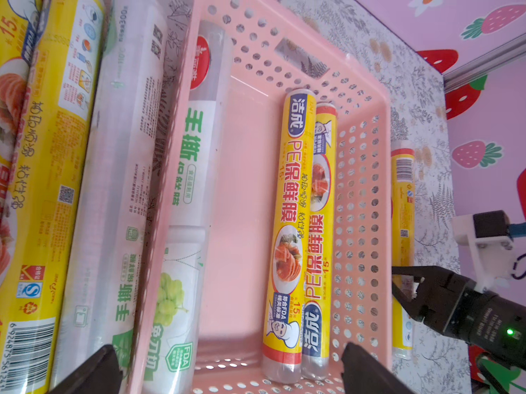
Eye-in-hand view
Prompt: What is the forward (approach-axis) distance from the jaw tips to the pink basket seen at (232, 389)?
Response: The forward distance from the fingertips along the gripper's pointing direction to the pink basket seen at (232, 389) is 62 millimeters.

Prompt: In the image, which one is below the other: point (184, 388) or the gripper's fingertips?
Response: In the image, point (184, 388) is below the gripper's fingertips.

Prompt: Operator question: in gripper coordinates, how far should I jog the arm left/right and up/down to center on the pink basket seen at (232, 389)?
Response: The alignment correction needed for the pink basket seen at (232, 389) in the gripper's frame is 2 millimeters to the left and 136 millimeters down.

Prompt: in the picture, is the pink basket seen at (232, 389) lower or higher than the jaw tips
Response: The pink basket seen at (232, 389) is lower in the picture.

